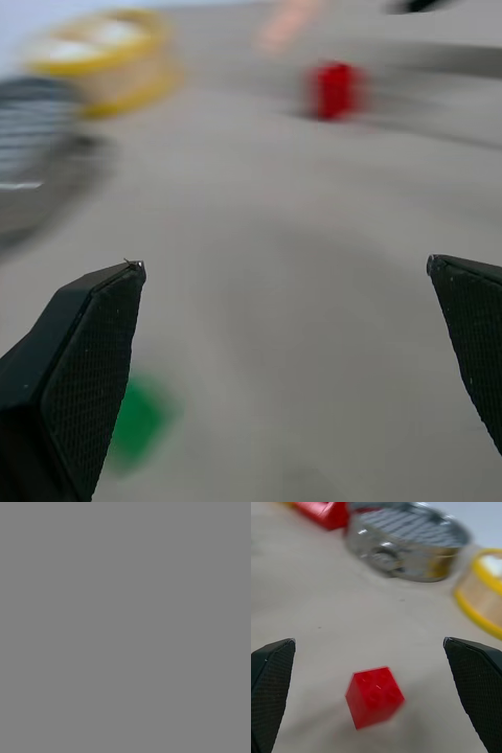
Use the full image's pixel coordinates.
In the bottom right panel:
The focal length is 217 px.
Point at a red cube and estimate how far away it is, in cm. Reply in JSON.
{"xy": [374, 696], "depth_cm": 14.1}
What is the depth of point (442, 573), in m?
0.359
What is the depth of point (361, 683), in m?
0.146
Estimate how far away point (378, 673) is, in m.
0.154
